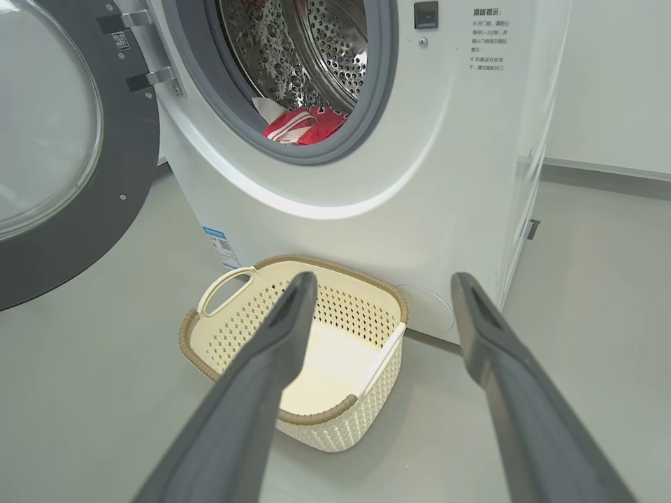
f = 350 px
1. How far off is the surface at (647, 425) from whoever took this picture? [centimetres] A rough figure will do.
About 32 centimetres.
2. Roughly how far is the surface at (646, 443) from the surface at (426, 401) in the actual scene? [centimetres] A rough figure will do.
About 24 centimetres.
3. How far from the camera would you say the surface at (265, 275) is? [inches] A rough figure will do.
About 21 inches.
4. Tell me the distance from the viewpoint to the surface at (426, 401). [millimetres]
About 441 millimetres.
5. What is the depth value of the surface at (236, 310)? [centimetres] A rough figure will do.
About 53 centimetres.
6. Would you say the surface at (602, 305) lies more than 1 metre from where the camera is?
Nope.
